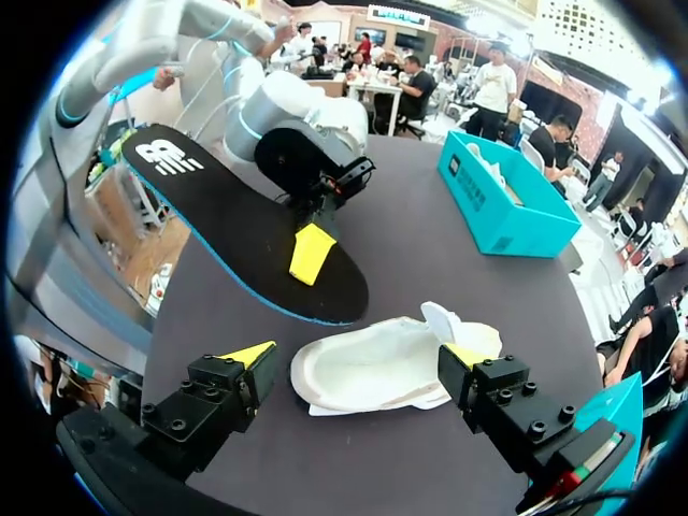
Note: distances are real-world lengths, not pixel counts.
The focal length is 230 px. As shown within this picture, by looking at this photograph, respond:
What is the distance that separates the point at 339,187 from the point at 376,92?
8.778ft

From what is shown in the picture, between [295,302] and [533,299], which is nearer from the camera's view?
[295,302]

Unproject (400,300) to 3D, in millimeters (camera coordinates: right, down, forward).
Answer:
(66, 58, 359)

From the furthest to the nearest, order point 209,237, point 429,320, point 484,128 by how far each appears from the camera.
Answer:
point 484,128 > point 429,320 > point 209,237

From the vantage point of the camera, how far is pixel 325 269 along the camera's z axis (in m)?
0.186

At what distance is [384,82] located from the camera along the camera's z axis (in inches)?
74.59

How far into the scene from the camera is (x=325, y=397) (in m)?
0.180

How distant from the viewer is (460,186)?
0.517 m

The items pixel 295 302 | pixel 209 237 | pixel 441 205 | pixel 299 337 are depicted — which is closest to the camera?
pixel 209 237

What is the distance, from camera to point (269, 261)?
0.144m

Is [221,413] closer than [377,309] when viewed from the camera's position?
Yes

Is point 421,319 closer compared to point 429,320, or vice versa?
point 429,320

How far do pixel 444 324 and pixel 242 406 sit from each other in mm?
155

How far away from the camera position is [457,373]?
8.8 centimetres

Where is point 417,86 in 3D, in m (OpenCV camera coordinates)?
(0.668, -2.060, 1.959)

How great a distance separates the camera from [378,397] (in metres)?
0.191

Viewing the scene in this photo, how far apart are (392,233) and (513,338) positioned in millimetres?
313

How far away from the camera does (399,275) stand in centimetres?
38.8

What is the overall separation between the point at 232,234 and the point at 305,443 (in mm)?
264

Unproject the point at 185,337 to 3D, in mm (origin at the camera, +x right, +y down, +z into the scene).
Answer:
(-284, 118, 274)

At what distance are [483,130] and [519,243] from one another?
7.714 feet

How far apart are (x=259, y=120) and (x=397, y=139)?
0.669 meters

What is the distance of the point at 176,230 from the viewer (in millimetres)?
1371
